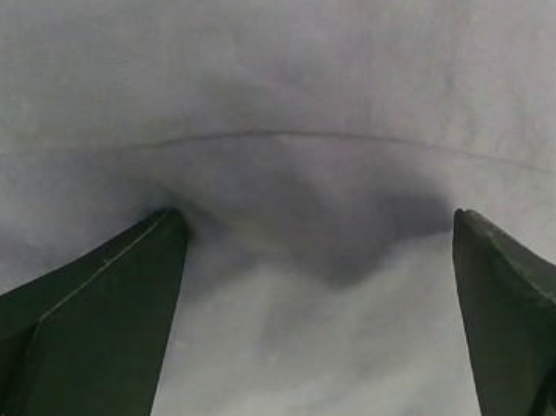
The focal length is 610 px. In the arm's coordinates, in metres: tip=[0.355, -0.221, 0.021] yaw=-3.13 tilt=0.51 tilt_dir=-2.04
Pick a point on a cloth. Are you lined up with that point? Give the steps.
Cloth: at (316, 27)
Spot straight below the gripper: (310, 207)
Offset right in the image ~ 0.003 m
Offset up in the image ~ 0.046 m
Image right, in the arm's axes = (cos(yaw), sin(yaw)) = (cos(-3.13), sin(-3.13)) = (-1.000, -0.012)
Image up, in the arm's axes = (-sin(yaw), cos(yaw)) = (0.012, -1.000)
Move = offset right * image right + offset up * image up = 0.003 * (-1.000, -0.012) + 0.046 * (0.012, -1.000) = (-0.002, -0.046) m
New position = tip + move = (0.355, -0.221) + (-0.002, -0.046) = (0.353, -0.267) m
Distance to move = sqrt((-0.002)**2 + (-0.046)**2) = 0.046 m
Lined up (within 0.02 m)? 0.046 >= 0.02, so no
